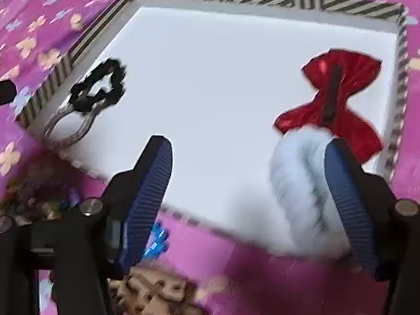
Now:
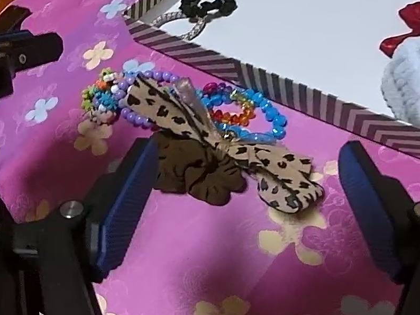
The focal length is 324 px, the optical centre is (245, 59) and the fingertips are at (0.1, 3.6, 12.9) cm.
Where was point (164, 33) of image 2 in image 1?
[56, 134]
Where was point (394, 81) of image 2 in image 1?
[274, 189]
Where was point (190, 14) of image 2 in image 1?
[79, 108]
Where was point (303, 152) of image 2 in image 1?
[186, 267]
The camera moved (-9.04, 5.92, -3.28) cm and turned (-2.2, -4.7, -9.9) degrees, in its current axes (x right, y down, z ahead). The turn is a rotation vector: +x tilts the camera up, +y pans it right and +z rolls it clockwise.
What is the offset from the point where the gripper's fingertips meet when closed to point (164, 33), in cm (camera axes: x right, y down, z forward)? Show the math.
Same point in image 1: (56, 134)
Lens distortion: too large to triangulate
Depth ~ 28.7 cm
Right of the camera = (x - centre x) * depth / focal length = (164 - 245) * 28.7 / 324 = -7.2 cm
Down from the camera = (y - centre y) * depth / focal length = (33 - 59) * 28.7 / 324 = -2.3 cm
Offset = (right, down, depth) - fingertips = (-7.2, -2.3, 28.7) - (0.1, 3.6, 12.9) = (-7.3, -5.9, 15.8) cm
Between the fingers? no
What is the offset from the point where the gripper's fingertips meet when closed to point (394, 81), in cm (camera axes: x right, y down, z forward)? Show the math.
Same point in image 1: (274, 189)
Lens distortion: too large to triangulate
Depth ~ 22.7 cm
Right of the camera ~ 11.4 cm
Down from the camera ~ 1.7 cm
Offset = (right, down, depth) - fingertips = (11.4, 1.7, 22.7) - (0.1, 3.6, 12.9) = (11.3, -1.9, 9.8) cm
Between the fingers? no
